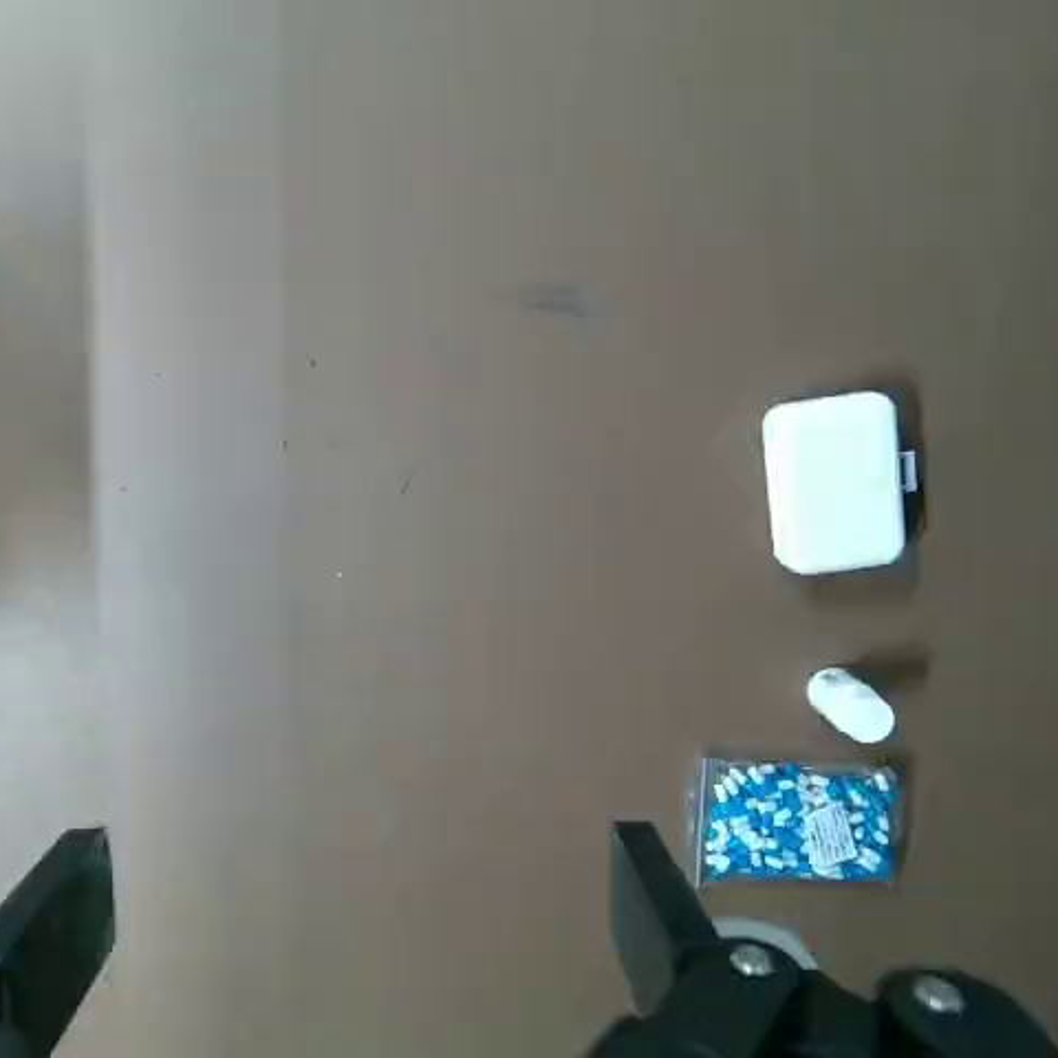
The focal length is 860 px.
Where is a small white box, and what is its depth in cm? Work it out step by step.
Pixel: (836, 483)
Opposite edges: (827, 397), (844, 568)
Apparent size = √((844 − 827)² + (568 − 397)²) = 172 px
Actual size ≈ 10.5 cm
Depth = focal length × actual size ÷ apparent size = 860 × 10.5 ÷ 172 = 52.5 cm
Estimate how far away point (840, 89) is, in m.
0.519
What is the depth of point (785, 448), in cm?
52.3
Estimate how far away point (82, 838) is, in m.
0.136
